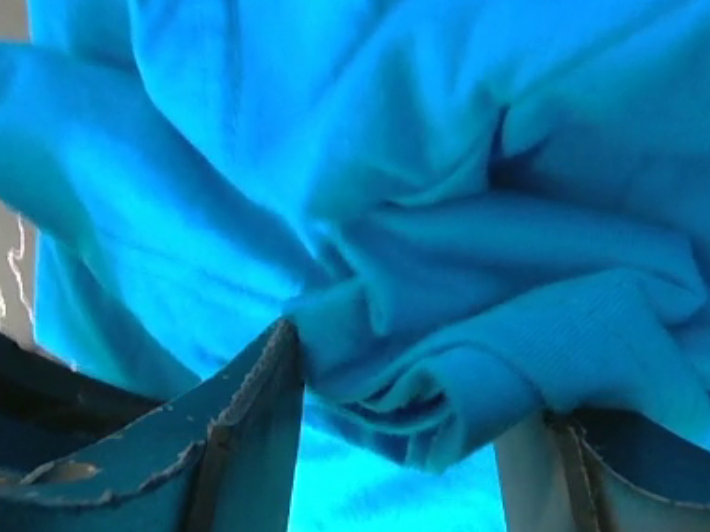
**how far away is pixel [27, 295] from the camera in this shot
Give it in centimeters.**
Depth: 32.1 cm.

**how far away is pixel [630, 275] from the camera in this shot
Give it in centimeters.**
Depth: 10.7 cm.

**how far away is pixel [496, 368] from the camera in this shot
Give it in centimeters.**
Depth: 10.6 cm.

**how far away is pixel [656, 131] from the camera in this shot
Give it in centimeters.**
Depth: 10.7 cm.

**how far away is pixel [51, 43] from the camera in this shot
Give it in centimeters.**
Depth: 19.2 cm.

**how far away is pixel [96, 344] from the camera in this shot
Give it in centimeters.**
Depth: 23.4 cm.

